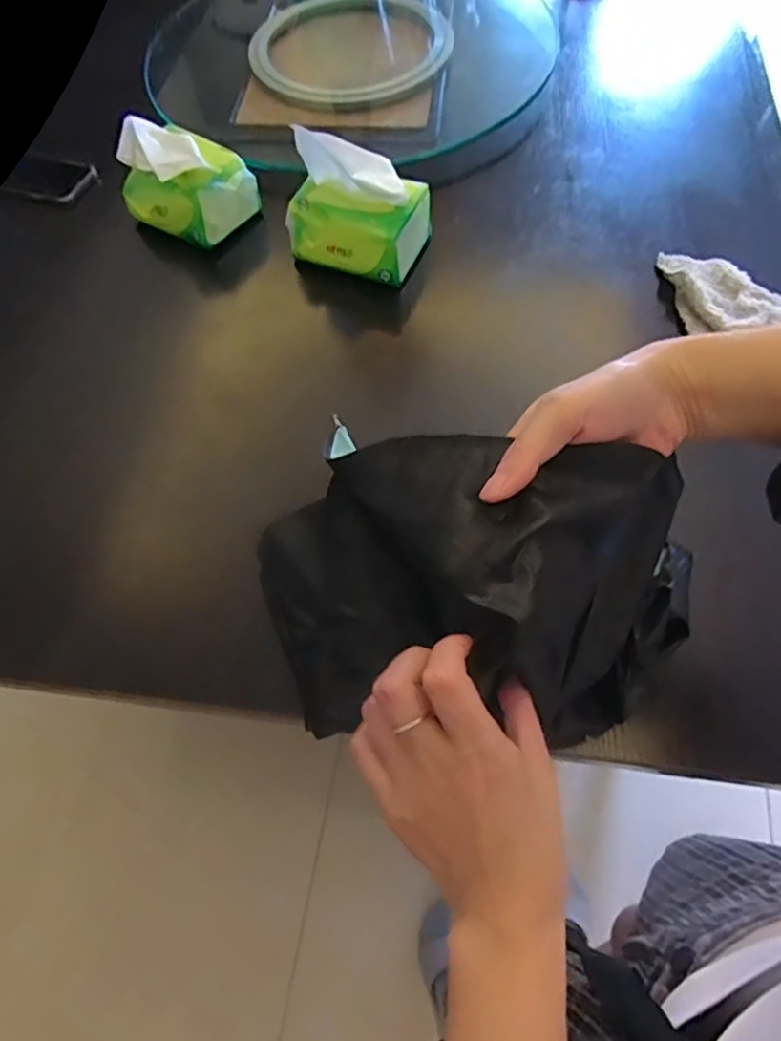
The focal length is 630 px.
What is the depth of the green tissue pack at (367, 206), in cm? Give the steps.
Edges: (293, 196), (431, 234)
Real size ~ 14.9 cm
Size in pixels = sqrt((431 - 293)**2 + (234 - 196)**2) = 143 px
Distance from the camera = focal length * real size / size in pixels = 630 * 14.9 / 143 = 65.6 cm
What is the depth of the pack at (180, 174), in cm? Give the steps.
Edges: (116, 153), (260, 211)
Real size ~ 17.8 cm
Size in pixels = sqrt((260 - 116)**2 + (211 - 153)**2) = 155 px
Distance from the camera = focal length * real size / size in pixels = 630 * 17.8 / 155 = 72.3 cm
